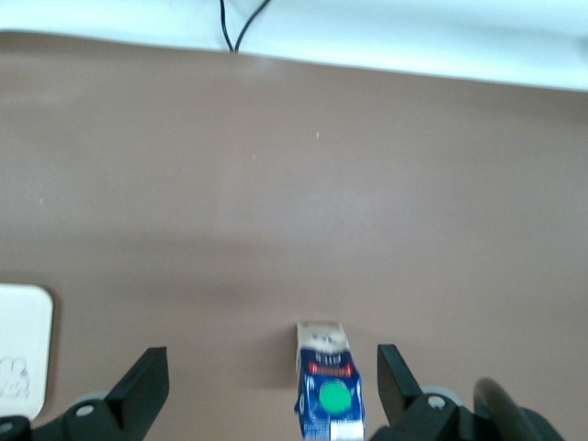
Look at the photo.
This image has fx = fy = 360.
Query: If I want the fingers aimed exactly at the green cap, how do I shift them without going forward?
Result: The move is 0.056 m to the right and 0.165 m down.
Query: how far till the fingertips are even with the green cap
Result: Roughly 0.222 m ahead of the tips.
